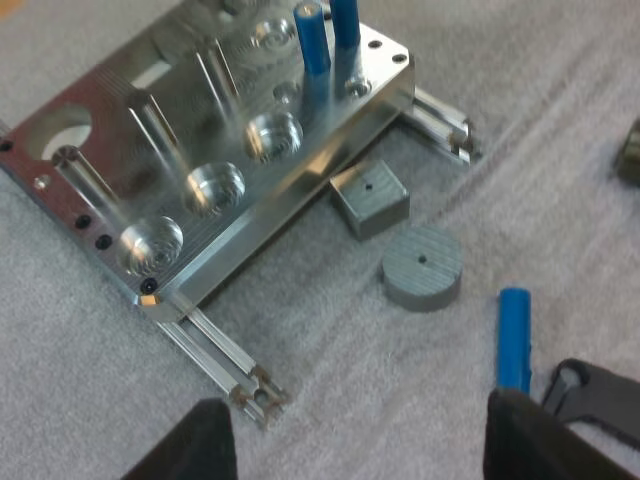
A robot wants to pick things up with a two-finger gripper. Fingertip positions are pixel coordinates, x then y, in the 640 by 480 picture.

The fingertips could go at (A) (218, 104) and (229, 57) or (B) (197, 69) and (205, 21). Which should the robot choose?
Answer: A

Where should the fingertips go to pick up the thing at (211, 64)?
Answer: [[175, 80], [263, 76]]

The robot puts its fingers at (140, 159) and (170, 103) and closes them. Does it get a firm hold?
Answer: Yes

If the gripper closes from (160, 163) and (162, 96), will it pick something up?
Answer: Yes

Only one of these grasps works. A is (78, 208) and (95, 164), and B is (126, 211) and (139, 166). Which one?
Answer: A

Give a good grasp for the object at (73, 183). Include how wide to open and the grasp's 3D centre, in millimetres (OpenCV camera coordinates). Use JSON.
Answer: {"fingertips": [[62, 204], [116, 166]], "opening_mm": 39, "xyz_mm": [-149, -40, 376]}

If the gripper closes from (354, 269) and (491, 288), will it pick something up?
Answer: Yes

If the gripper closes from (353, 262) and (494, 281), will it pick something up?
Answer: Yes

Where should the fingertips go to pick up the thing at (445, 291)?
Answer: [[367, 273], [477, 275]]

